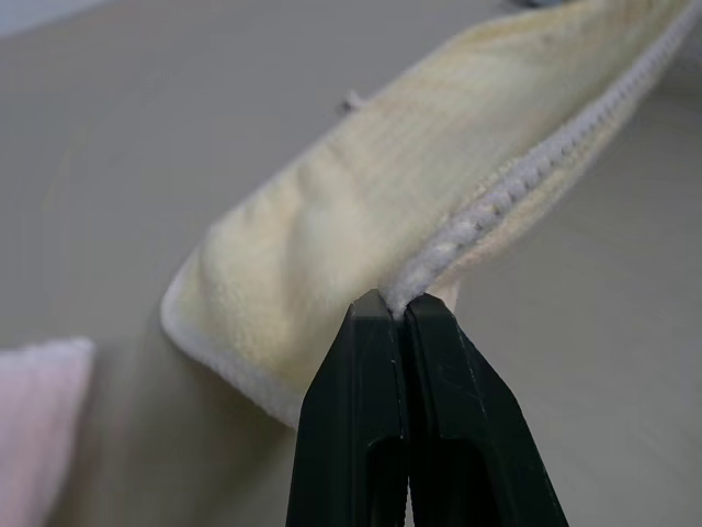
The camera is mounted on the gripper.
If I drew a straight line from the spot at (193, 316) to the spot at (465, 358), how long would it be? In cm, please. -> 16.0 centimetres
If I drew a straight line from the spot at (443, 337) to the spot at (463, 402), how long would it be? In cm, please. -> 1.3 centimetres
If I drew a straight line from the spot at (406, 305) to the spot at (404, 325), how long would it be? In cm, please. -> 0.5 centimetres
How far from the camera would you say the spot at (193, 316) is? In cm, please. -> 20.0 centimetres
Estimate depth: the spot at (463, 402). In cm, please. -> 6.2 centimetres
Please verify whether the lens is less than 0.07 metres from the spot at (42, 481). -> nope
